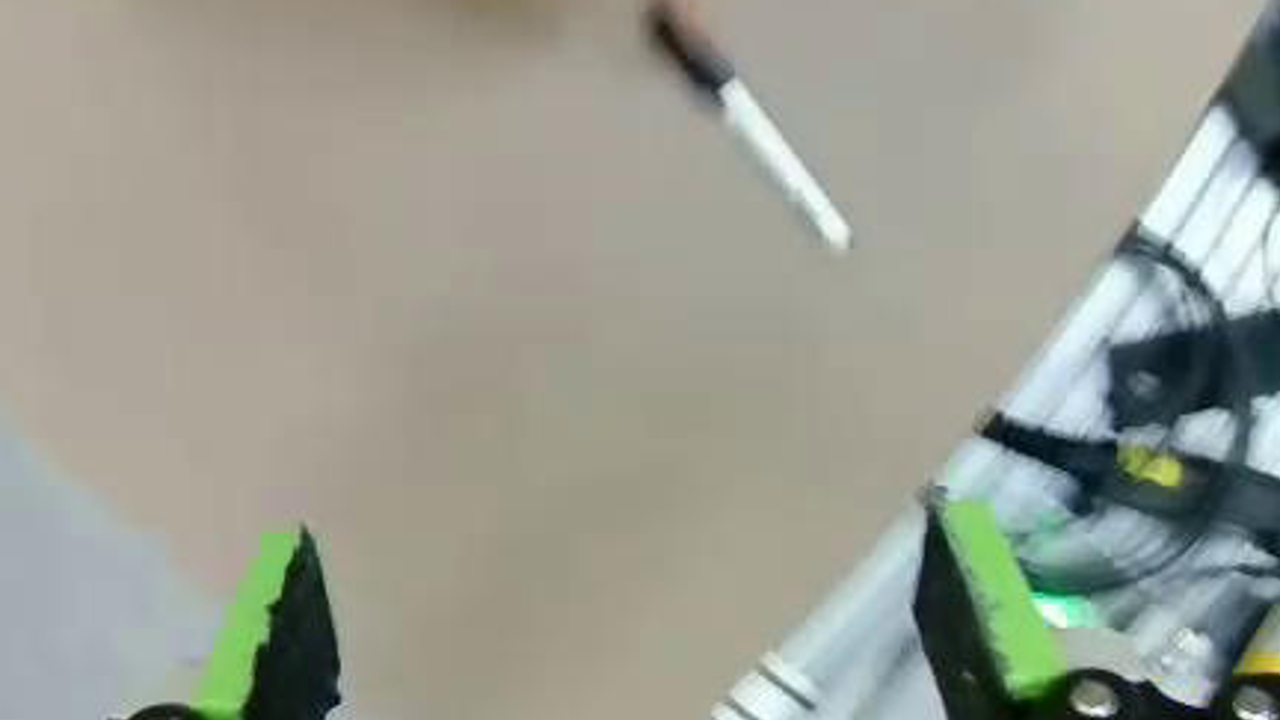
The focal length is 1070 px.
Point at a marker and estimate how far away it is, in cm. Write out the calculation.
Position in the image: (700, 66)
Endpoints: (652, 8), (850, 241)
Size in the image = sqrt((850 - 652)**2 + (241 - 8)**2) = 306 px
Physical size ~ 13.6 cm
Distance = focal length * physical size / size in the image = 1070 * 13.6 / 306 = 47.6 cm
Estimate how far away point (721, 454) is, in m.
0.47
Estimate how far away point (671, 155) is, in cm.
47.1
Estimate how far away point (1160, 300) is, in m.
0.62
